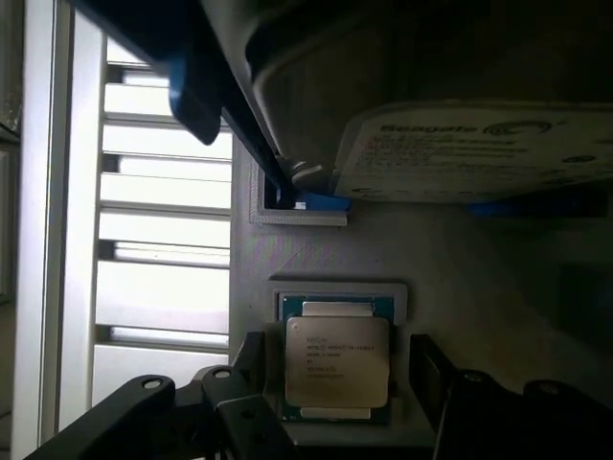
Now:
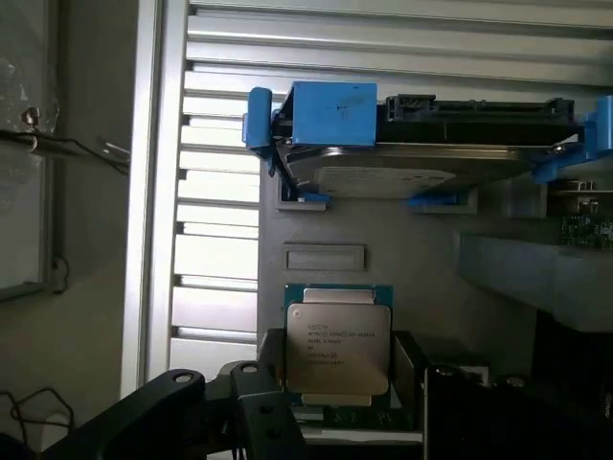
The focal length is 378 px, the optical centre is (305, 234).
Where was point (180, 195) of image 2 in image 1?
[104, 197]
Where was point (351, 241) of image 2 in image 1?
[385, 271]
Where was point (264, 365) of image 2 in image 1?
on the gripper
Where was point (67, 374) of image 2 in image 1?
hidden
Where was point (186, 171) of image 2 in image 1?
[111, 156]
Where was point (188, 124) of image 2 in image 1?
[113, 80]
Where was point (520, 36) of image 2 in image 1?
out of view
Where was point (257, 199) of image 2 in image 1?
[225, 204]
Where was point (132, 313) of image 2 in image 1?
[26, 390]
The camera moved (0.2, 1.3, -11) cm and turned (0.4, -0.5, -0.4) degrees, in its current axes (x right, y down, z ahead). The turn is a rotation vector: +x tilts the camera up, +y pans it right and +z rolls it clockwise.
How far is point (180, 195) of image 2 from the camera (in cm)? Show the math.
Match in image 1: (104, 197)
Lens distortion: small
Corrected for the turn = (104, 197) rotated by (-0.4, 0.5, 0.4) degrees = (109, 198)
Disparity in x = 109 − 180 = -71 px
Pixels from centre = 109 − 305 = -196 px
Depth = (focal length × move right − pixels from centre × move ahead) / disparity = (378 × 0.2 − (-196) × (-11)) / (-71) = (75.6 − 2156) / (-71) = -2080.4 / (-71) = 29.3 cm
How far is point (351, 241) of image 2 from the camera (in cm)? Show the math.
Match in image 1: (385, 271)
Lens distortion: small
Corrected for the turn = (385, 271) rotated by (-0.4, 0.5, 0.4) degrees = (388, 274)
Disparity in x = 388 − 351 = 37 px
Pixels from centre = 388 − 305 = 83 px
Depth = (focal length × move right − pixels from centre × move ahead) / disparity = (378 × 0.2 − 83 × (-11)) / 37 = (75.6 − (-913)) / 37 = 988.6 / 37 = 26.7 cm
